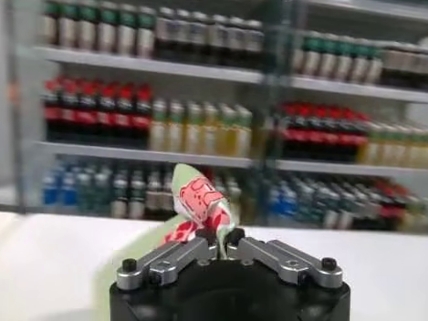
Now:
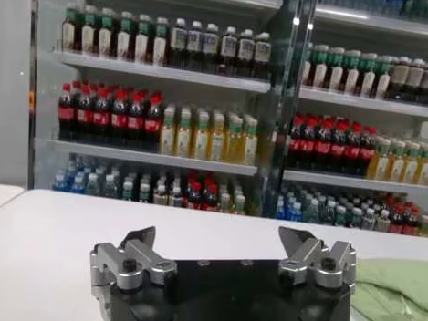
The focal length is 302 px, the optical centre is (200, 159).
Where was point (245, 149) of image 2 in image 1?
[239, 141]
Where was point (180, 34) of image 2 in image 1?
[166, 24]
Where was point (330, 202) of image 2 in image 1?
[323, 189]
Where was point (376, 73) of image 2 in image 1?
[366, 59]
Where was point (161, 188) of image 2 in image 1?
[154, 184]
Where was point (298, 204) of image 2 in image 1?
[292, 193]
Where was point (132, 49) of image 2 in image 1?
[116, 42]
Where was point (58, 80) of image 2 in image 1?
[40, 78]
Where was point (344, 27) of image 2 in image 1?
[333, 12]
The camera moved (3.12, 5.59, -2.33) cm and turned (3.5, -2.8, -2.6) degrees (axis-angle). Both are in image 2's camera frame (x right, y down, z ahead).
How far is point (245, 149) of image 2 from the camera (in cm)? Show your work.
In image 1: (239, 141)
Lens distortion: small
With the camera's turn undone = (239, 141) rotated by (-3.5, 2.8, 2.6) degrees = (254, 162)
Parallax in y = 162 - 149 = 13 px
Pixels from centre = 162 - 159 = 3 px
Depth = (focal length * move down - pixels from centre * move ahead) / parallax = (302 * 5.59 - 3 * (-2.33)) / 13 = (1688.18 - (-6.99)) / 13 = 1695.17 / 13 = 130.4 cm
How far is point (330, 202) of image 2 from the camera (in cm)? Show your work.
In image 1: (323, 189)
Lens distortion: small
With the camera's turn undone = (323, 189) rotated by (-3.5, 2.8, 2.6) degrees = (340, 215)
Parallax in y = 215 - 202 = 13 px
Pixels from centre = 215 - 159 = 56 px
Depth = (focal length * move down - pixels from centre * move ahead) / parallax = (302 * 5.59 - 56 * (-2.33)) / 13 = (1688.18 - (-130.48)) / 13 = 1818.66 / 13 = 139.9 cm
